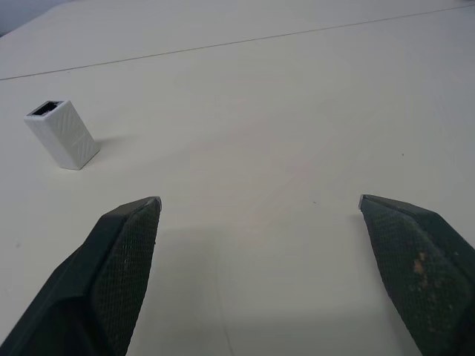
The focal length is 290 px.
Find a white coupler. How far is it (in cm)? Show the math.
Position in the image: (62, 133)
Endpoints: (45, 148), (82, 119)
Size in the image = sqrt((82 - 45)^2 + (148 - 119)^2) = 47 px
Physical size: about 2.5 cm
Depth = focal length * physical size / size in the image = 290 * 2.5 / 47 = 15.4 cm
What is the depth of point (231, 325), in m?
0.10
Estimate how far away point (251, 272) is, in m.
0.11
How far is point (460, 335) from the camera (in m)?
0.06
